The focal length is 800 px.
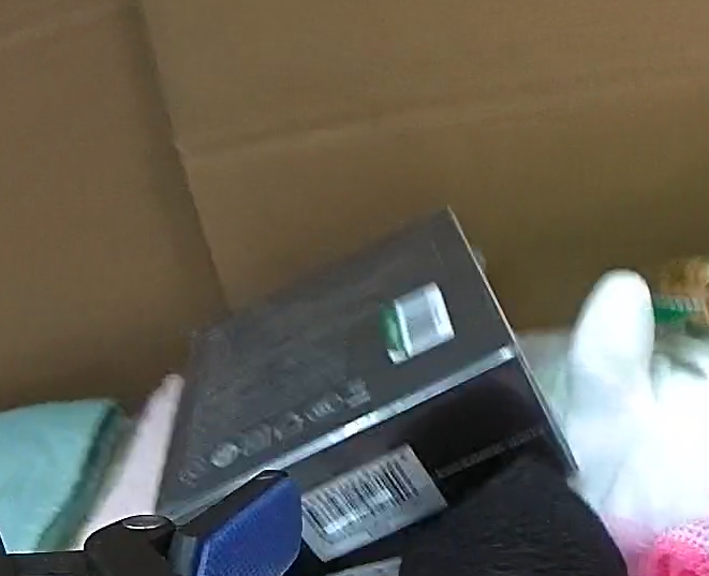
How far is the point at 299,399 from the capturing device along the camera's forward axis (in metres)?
0.209

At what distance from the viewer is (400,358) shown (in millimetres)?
202

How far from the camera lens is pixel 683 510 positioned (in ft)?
0.570

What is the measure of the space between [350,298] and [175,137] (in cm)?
10.0

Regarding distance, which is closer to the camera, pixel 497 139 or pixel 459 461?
pixel 459 461

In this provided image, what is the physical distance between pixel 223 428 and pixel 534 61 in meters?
0.156

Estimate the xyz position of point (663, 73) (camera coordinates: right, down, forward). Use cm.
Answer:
(10.5, -7.5, 25.4)

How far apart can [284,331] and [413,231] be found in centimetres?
5.5

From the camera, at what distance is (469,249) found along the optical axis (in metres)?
0.235

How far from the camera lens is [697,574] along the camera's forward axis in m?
0.159

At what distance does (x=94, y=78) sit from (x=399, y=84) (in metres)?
0.116

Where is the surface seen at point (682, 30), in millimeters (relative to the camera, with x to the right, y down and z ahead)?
(109, -89, 246)

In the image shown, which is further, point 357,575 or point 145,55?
point 145,55

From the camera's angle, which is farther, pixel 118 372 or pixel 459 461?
pixel 118 372

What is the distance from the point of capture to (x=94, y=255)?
0.319m

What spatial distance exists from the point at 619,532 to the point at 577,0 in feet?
0.561

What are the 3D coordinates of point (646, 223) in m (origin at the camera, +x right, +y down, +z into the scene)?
(0.107, -0.024, 0.280)

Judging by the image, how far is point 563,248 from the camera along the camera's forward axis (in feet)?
0.945

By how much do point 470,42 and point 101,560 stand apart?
0.215 meters

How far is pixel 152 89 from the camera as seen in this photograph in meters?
0.284

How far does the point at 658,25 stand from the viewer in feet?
0.808
